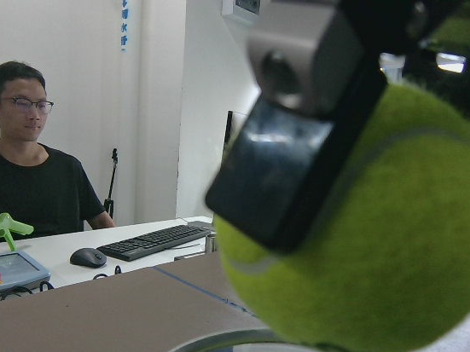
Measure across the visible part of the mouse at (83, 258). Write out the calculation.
Physical size ≈ 9.6 cm
Endpoints: (70, 258), (106, 258)
Size in the image = 106 − 70 = 36 px
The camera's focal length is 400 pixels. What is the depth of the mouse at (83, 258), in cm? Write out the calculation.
Distance = focal length × physical size ÷ size in the image = 400 × 9.6 ÷ 36 = 106.7 cm
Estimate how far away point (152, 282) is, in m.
0.748
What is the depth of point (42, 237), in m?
1.345
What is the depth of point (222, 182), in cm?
7.8
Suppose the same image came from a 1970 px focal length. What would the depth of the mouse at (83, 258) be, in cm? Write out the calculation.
Distance = focal length × physical size ÷ size in the image = 1970 × 9.6 ÷ 36 = 525.3 cm
